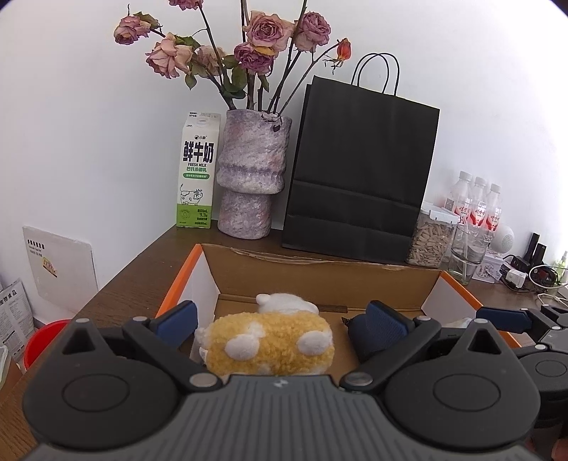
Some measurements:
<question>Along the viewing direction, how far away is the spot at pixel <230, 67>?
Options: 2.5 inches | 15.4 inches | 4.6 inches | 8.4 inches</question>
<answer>15.4 inches</answer>
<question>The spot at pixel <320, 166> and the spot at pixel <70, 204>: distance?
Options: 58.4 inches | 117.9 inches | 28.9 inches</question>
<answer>28.9 inches</answer>
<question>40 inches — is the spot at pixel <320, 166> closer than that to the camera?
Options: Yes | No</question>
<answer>Yes</answer>
